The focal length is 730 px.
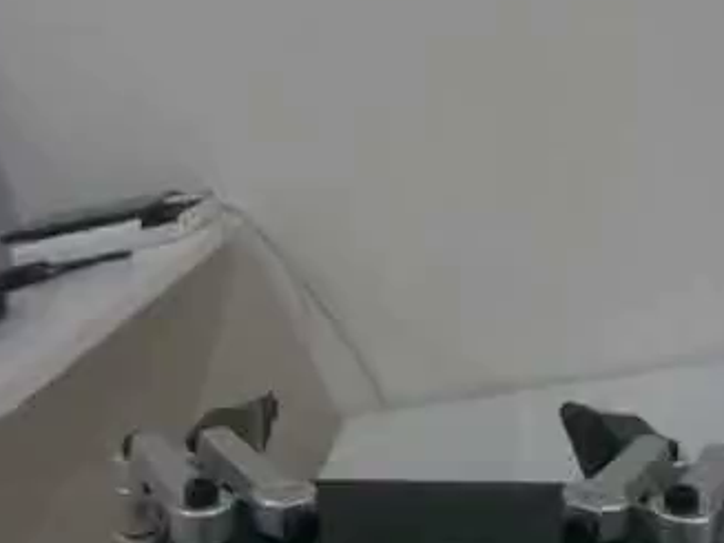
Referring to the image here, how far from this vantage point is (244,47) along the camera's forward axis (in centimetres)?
63.0

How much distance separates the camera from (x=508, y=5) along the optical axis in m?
0.57

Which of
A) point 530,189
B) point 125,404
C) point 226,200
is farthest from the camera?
point 125,404

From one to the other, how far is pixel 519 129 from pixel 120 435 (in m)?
0.51

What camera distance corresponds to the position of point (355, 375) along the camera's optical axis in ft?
2.28

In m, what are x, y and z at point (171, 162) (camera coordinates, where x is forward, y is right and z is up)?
(0.679, -0.176, 0.101)

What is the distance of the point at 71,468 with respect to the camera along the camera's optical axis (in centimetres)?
80.8

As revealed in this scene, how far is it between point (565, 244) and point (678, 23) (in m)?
0.20

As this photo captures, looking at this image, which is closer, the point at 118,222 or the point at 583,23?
the point at 583,23

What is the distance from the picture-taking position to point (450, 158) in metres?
0.61

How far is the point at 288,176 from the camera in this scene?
65.4cm

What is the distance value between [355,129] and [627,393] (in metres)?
0.32

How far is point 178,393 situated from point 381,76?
376mm

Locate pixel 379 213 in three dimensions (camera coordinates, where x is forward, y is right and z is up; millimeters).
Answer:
(643, 16, 51)

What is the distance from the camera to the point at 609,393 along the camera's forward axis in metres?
0.60

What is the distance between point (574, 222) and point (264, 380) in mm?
329

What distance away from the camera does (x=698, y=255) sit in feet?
1.93

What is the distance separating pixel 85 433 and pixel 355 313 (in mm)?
335

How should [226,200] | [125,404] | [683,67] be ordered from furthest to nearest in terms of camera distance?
[125,404] → [226,200] → [683,67]

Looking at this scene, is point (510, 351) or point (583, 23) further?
point (510, 351)

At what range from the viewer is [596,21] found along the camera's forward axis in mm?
554

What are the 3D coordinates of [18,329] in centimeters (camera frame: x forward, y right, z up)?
(45.5, -21.0, -3.5)

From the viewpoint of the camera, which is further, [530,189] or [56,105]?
[56,105]
